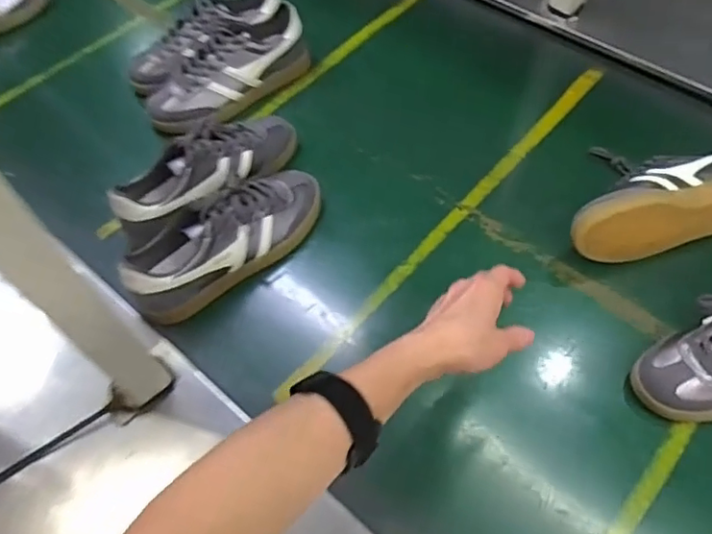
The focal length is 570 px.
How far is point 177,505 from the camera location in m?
0.298

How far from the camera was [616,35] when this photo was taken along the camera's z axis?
0.988 meters

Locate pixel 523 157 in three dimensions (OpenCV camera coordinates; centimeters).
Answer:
(23.9, -15.5, 81.5)

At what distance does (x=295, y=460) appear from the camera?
1.096ft

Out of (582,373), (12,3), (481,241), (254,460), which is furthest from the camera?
(12,3)

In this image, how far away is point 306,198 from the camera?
747 mm

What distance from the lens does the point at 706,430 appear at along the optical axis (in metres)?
0.583

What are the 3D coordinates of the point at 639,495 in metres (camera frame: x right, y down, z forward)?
(0.288, 0.232, 0.569)

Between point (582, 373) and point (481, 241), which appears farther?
point (481, 241)

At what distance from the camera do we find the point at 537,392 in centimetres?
66.0

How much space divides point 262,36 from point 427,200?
367mm

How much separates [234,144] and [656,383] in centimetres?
57.4

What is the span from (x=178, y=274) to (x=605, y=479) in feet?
1.712

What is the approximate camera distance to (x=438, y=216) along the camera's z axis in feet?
2.507

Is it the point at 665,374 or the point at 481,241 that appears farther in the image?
the point at 481,241

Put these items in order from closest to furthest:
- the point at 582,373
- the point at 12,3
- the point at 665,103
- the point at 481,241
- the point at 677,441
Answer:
1. the point at 677,441
2. the point at 582,373
3. the point at 481,241
4. the point at 665,103
5. the point at 12,3

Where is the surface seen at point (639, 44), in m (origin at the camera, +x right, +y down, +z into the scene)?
(0.488, -0.382, 0.976)

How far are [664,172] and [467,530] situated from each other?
0.483 meters

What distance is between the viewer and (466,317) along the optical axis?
16.70 inches

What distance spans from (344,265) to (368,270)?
0.031 m

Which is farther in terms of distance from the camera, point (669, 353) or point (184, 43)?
point (184, 43)

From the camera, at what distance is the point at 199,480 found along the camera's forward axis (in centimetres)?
31.1

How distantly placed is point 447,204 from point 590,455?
35.5 centimetres
